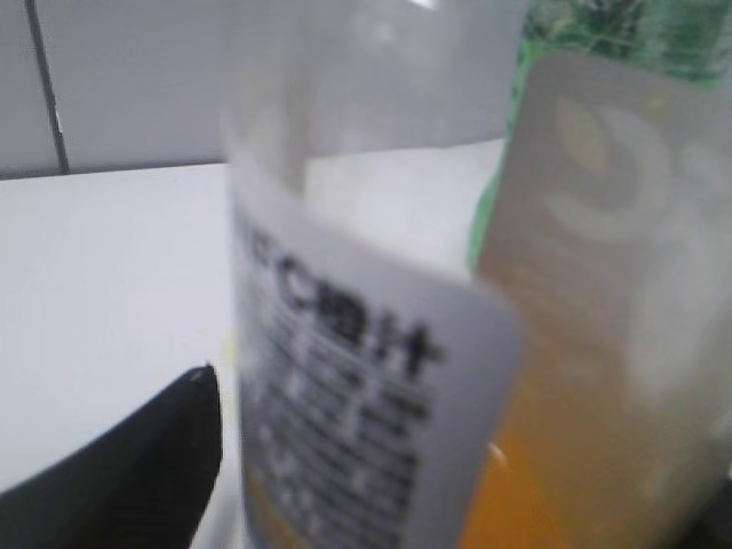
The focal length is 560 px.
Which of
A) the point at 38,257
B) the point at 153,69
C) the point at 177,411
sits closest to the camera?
the point at 177,411

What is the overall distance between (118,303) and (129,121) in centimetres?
11.3

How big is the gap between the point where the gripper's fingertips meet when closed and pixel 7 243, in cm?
18.0

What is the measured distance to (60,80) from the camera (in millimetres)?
255

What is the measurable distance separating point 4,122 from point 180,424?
218mm

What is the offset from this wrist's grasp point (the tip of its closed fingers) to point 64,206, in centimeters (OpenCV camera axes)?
(-13.6, -5.5, 12.8)

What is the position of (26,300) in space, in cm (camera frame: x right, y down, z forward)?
(-12.0, 1.5, 19.8)

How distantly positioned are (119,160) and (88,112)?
0.028 meters

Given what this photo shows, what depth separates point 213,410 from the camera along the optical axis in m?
0.113

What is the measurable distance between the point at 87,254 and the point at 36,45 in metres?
0.101

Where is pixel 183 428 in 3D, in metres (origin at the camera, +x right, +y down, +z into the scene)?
(-0.033, 0.030, 0.099)

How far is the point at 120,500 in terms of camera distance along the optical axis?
0.254ft

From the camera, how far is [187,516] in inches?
4.01

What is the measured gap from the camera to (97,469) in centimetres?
7.8

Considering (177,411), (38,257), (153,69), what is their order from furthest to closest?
(153,69)
(38,257)
(177,411)

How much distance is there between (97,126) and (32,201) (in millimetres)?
48

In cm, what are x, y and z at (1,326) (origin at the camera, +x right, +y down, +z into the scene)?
(-12.0, 2.2, 18.5)

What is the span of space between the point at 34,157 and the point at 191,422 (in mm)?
223

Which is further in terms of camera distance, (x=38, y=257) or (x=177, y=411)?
(x=38, y=257)

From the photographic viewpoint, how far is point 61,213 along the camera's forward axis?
0.244 meters

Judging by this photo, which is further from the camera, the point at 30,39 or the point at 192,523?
the point at 30,39

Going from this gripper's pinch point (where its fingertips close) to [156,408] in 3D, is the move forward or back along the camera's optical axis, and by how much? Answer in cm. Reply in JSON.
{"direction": "back", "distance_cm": 2.2}

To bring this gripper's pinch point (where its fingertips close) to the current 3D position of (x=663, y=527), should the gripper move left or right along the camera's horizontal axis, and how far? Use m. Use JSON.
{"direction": "right", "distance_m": 0.037}

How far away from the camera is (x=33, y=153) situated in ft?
0.876

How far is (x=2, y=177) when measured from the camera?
0.854 ft

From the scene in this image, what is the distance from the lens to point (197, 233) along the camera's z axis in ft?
0.805

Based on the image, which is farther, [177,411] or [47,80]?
[47,80]
